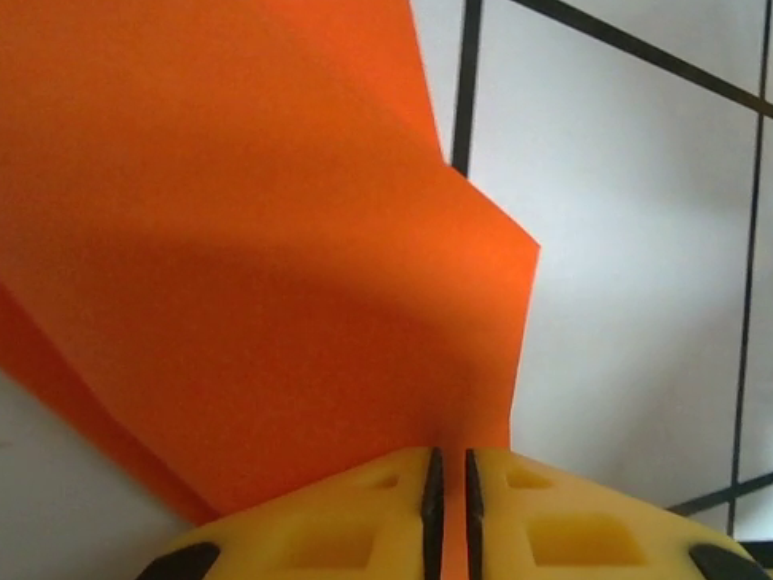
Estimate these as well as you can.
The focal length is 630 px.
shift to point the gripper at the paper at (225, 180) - left by 0.026 m and up by 0.048 m
